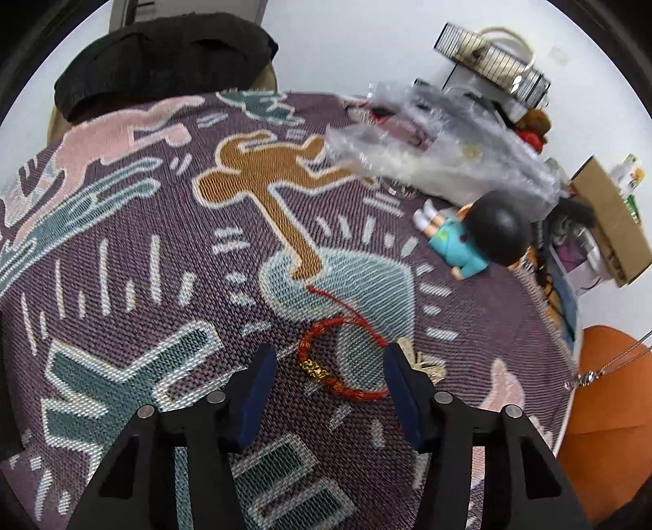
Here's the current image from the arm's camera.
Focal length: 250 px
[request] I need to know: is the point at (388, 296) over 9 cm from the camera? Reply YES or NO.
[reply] YES
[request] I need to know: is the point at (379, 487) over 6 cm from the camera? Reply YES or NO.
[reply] YES
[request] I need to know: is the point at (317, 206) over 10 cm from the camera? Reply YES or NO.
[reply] YES
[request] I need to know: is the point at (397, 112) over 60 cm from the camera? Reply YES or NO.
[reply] NO
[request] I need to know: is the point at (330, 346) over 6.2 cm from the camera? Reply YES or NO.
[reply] YES
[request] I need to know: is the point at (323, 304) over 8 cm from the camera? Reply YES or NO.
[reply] YES
